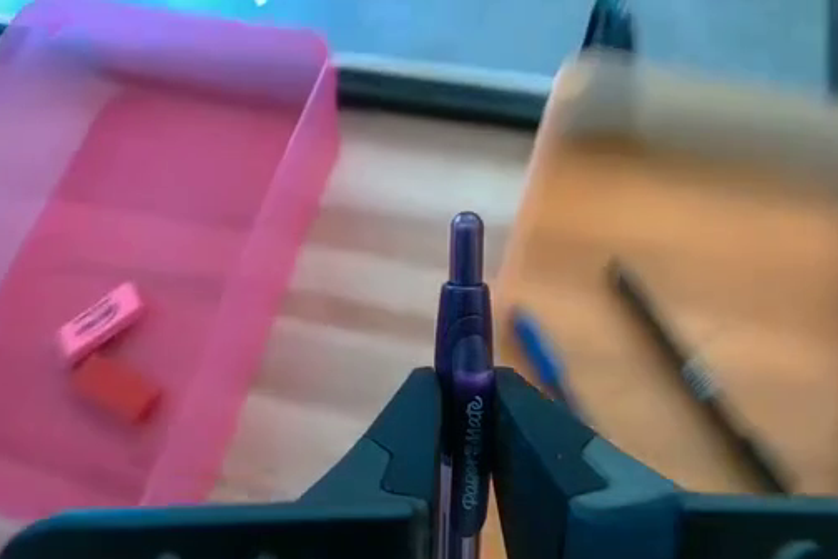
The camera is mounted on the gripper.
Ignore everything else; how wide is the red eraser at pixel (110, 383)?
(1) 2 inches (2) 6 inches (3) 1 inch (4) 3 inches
3
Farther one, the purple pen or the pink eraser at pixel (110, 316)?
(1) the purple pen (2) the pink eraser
2
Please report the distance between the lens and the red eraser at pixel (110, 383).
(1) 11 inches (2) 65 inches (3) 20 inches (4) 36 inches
1
